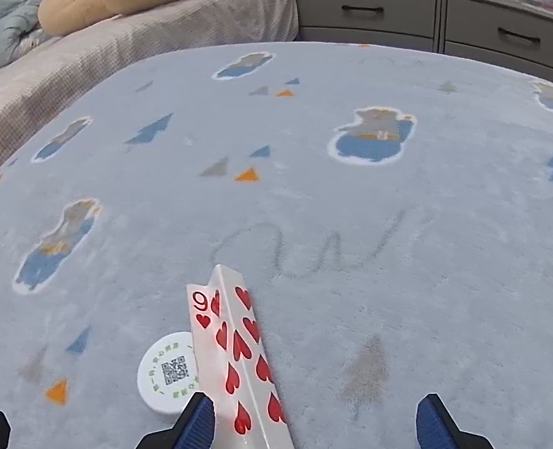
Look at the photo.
For the spot at (202, 184) and the spot at (308, 363), how much farther from the camera is the first (mm)? Reply in plain English. About 103 mm further away.
Range to the spot at (44, 320) (mm)? Reply in plain English. The spot at (44, 320) sits about 187 mm away.
Next, the distance between the spot at (251, 423) and the spot at (202, 184). (in mm) Reply in plain English. Roughly 167 mm in a straight line.
Depth of the spot at (385, 117) from the viewer (mm)? Reply in plain English. Approximately 281 mm.
What's the distance to the spot at (127, 335) from the camera position (mm)? Reply in plain English. I'd estimate 169 mm.
